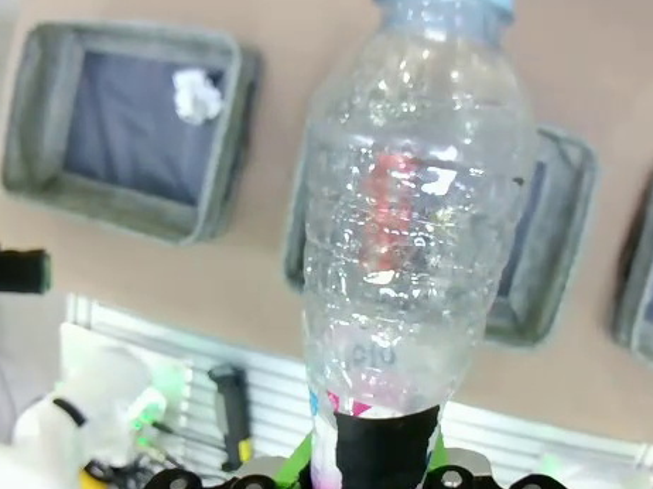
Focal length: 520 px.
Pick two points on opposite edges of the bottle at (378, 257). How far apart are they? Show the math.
Real span ≈ 3.8 cm
Edges: (306, 257), (506, 257)
Span in pixels = 506 - 306 = 200 px
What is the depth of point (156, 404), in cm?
80.5
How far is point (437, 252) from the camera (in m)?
0.087
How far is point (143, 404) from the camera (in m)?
0.781
